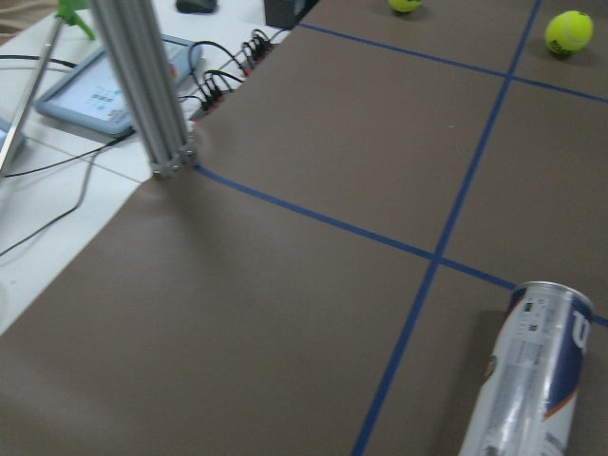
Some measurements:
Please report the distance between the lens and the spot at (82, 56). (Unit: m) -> 1.027
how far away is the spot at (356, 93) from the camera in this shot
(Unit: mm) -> 736
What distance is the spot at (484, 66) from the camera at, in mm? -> 759
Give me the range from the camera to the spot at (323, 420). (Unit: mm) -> 438
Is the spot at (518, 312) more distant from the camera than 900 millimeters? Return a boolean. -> False
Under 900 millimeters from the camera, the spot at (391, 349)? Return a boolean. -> True
